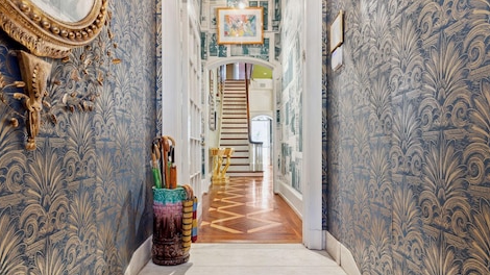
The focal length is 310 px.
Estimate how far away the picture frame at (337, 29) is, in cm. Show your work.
Edges: (342, 10), (331, 52)
Actual span ≈ 28.1 cm
Apparent span = √((342 - 331)² + (52 - 10)²) = 43 px
Distance from the camera = focal length × actual span / apparent span = 310 × 28.1 / 43 = 202.6 cm
